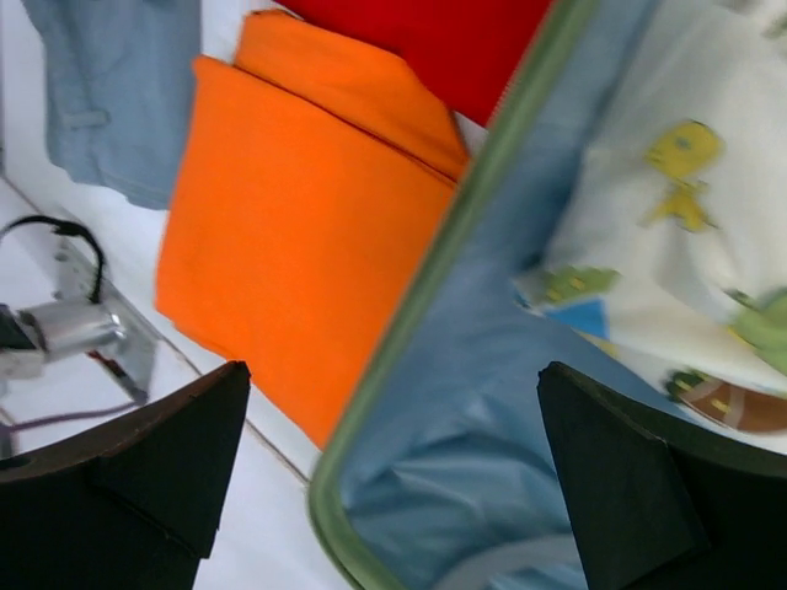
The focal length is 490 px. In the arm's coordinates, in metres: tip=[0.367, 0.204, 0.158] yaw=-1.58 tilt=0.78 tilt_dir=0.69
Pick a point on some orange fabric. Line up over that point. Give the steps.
Orange fabric: pixel (324, 162)
Going straight down, the gripper lands at: (526, 283)
Gap right in the picture ≈ -0.144 m
Gap up in the picture ≈ 0.061 m
Picture right, in the arm's axes = (cos(yaw), sin(yaw)) = (cos(-1.58), sin(-1.58)) = (-0.009, -1.000)
Picture up, in the arm's axes = (-sin(yaw), cos(yaw)) = (1.000, -0.009)
Move = gap right × picture right + gap up × picture up = -0.144 × (-0.009, -1.000) + 0.061 × (1.000, -0.009) = (0.062, 0.143) m
Goal = tip + move = (0.367, 0.204) + (0.062, 0.143) = (0.429, 0.347) m
Distance to move = √(0.062² + 0.143²) = 0.156 m
Lined up before the move (within 0.02 m)? 0.156 ≥ 0.02, so no
